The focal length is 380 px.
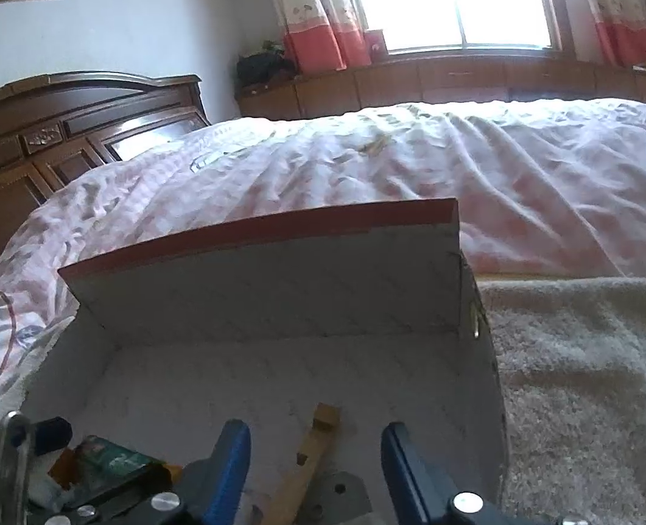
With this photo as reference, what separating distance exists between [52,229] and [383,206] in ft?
2.137

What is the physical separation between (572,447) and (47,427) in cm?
28.5

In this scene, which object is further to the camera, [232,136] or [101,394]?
[232,136]

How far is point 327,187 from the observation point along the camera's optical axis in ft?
1.341

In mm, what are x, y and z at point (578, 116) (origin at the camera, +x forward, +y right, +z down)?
(829, 718, -460)

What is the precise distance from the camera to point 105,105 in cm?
125.0

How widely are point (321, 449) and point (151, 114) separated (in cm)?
174.6

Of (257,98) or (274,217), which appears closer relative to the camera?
(274,217)

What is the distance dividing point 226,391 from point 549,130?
0.495 metres

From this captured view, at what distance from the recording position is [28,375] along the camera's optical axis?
0.935ft

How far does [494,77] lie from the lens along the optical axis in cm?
186.2

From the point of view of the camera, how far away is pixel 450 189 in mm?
344

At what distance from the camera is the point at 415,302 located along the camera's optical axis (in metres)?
0.196

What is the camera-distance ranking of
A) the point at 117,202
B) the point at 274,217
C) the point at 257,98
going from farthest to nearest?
the point at 257,98, the point at 117,202, the point at 274,217

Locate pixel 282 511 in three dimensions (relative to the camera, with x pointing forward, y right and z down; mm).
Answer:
(122, -16, 97)

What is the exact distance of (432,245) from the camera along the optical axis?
6.69 inches

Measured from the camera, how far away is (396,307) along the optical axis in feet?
0.664

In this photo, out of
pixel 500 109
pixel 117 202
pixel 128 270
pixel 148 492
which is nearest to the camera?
pixel 148 492

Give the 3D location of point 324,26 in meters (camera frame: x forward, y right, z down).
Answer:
(2.104, 0.024, -1.575)

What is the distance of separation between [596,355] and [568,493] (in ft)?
0.272

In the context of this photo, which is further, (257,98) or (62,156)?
(257,98)

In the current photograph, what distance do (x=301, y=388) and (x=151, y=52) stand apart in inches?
76.76

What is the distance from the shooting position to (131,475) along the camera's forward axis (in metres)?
0.115
